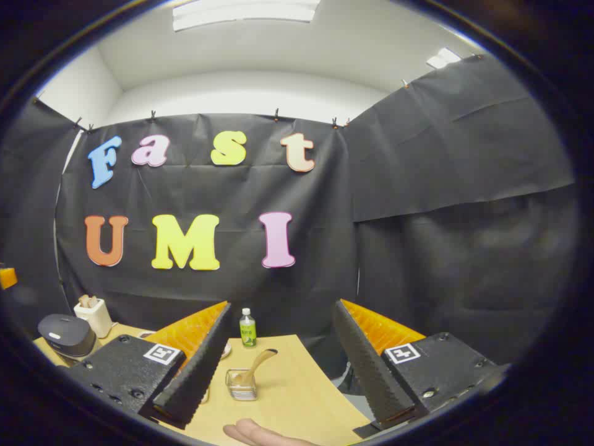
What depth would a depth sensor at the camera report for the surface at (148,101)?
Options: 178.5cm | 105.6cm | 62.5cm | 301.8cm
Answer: 105.6cm
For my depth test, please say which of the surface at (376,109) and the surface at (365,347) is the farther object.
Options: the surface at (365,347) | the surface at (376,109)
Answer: the surface at (376,109)
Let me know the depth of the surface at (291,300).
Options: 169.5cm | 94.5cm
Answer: 94.5cm
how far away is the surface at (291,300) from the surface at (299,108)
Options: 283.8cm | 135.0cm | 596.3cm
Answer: 135.0cm
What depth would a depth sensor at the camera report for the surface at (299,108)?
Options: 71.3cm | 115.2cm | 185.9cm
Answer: 115.2cm
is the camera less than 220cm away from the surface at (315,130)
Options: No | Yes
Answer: Yes
